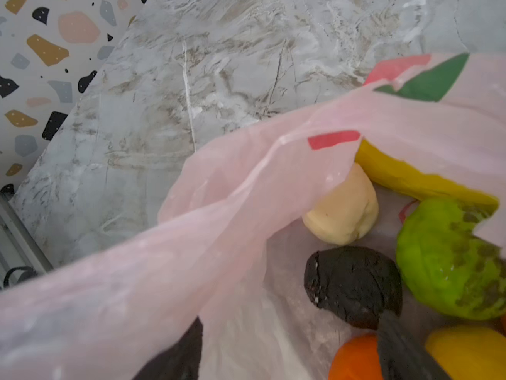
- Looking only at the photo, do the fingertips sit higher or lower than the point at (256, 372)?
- In the photo, the fingertips appear higher than the point at (256, 372).
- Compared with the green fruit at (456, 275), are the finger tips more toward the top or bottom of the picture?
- The finger tips are nearer the bottom of the picture than the green fruit at (456, 275).
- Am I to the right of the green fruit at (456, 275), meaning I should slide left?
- No.
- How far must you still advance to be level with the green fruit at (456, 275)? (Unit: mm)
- Looking down the gripper's axis, the fingertips are behind the green fruit at (456, 275) by 57 mm.
